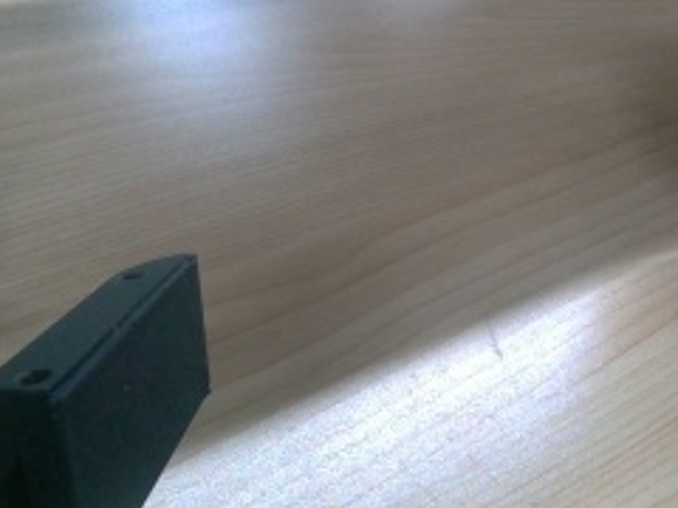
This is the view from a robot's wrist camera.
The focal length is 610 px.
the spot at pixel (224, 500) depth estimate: 13 centimeters
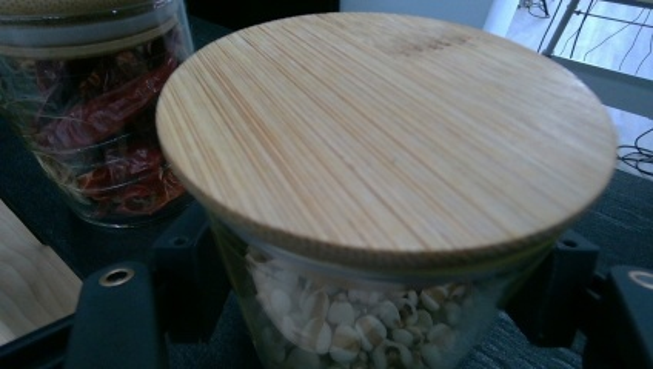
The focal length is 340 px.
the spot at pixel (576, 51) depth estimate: 165 centimeters
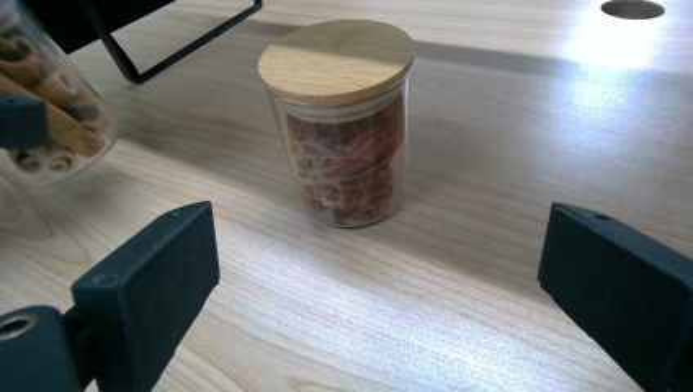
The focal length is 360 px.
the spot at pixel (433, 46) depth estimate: 31 centimeters
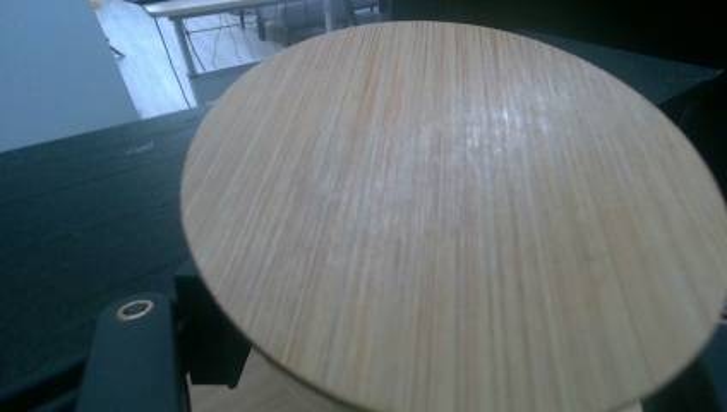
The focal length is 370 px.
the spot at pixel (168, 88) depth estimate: 234 centimeters
